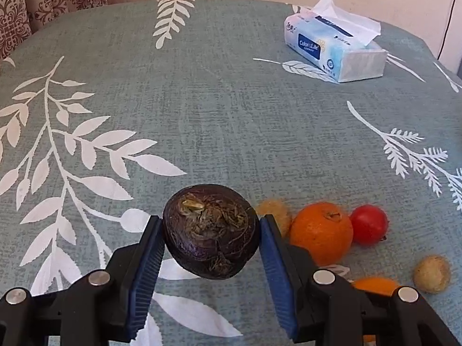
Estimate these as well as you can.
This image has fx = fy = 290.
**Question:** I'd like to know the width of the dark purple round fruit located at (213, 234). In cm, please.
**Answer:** Looks like 3.8 centimetres.

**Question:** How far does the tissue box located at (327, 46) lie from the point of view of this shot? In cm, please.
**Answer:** About 31.0 centimetres from the camera.

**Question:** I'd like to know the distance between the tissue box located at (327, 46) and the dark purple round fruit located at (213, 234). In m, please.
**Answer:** They're about 0.292 metres apart.

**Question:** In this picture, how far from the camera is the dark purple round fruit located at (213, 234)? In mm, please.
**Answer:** About 105 millimetres.

